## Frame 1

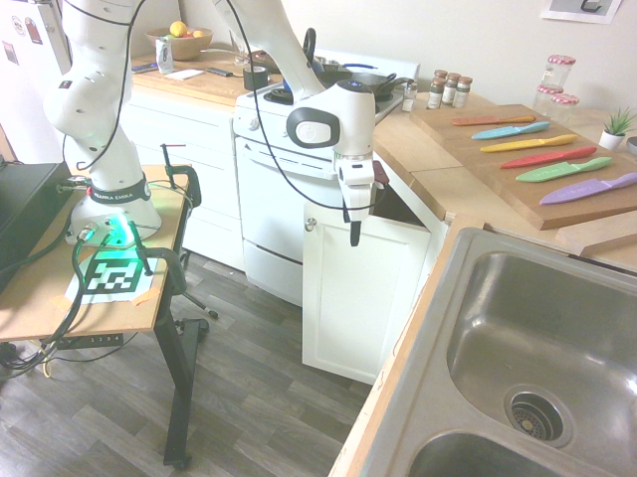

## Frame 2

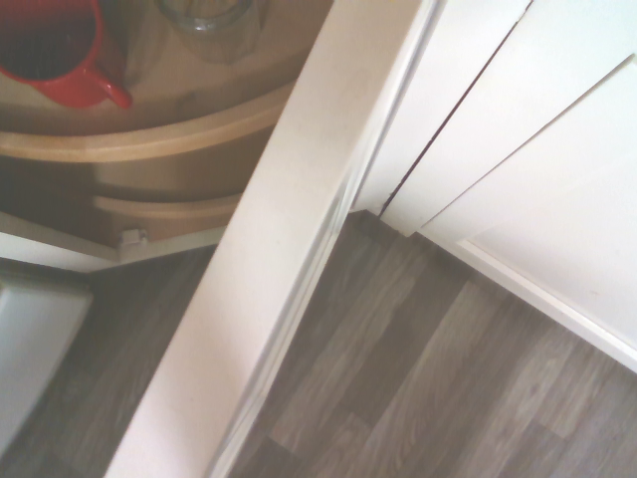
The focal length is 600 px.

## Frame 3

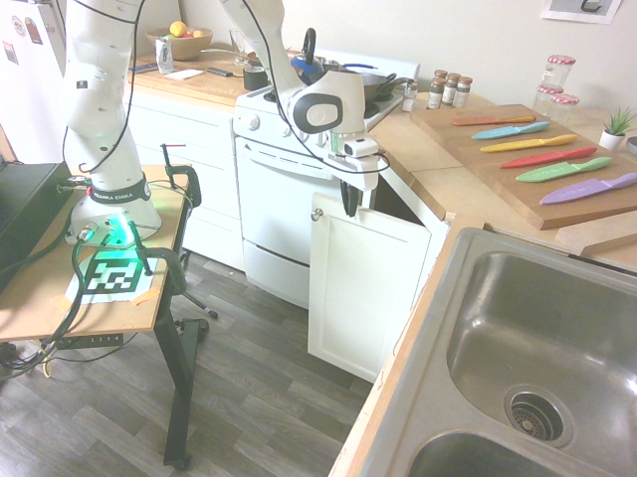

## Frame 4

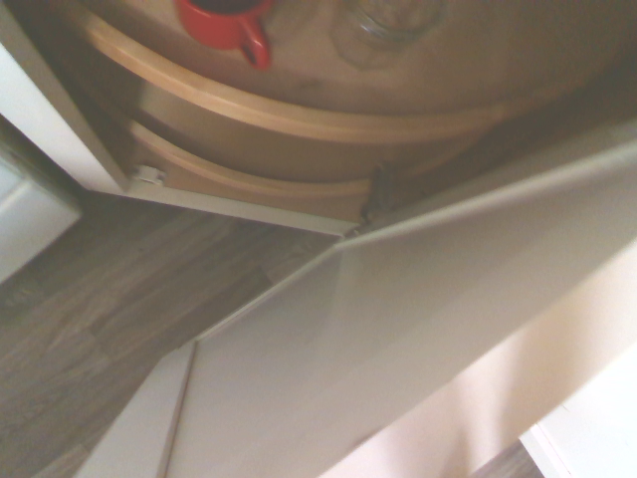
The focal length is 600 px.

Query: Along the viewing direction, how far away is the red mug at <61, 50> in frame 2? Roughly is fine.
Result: 51 cm.
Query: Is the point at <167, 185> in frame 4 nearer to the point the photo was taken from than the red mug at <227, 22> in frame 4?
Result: No.
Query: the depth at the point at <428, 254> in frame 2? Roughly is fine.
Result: 95 cm.
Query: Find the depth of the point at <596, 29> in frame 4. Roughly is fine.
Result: 54 cm.
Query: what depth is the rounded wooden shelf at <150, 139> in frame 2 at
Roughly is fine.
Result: 48 cm.
